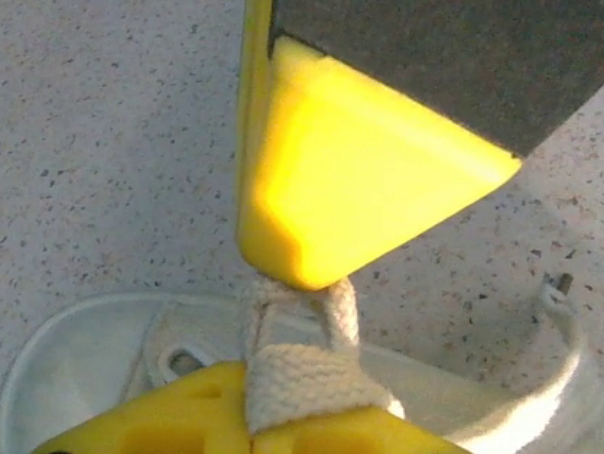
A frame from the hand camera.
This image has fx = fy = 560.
### Is it the spot at pixel (72,194) or the spot at pixel (525,399) that's farther from the camera?
spot at pixel (72,194)

### In three-dimensional space, how far apart are the spot at pixel (72,194) and the spot at pixel (308,204)? Give it in m. Just the number.
0.204

### Which is nearer in depth, the spot at pixel (525,298) or the spot at pixel (168,83)?
spot at pixel (525,298)

### How far does the camera sit from the spot at pixel (364,206)? Give it in m. Just the number.
0.077

### What's the as-the-crow-flies distance from the spot at pixel (168,83) to the spot at pixel (364,206)? Give it in m. Just the number.
0.223

### camera to the spot at pixel (418,159) distance pls
Give it in m. Just the number.
0.070

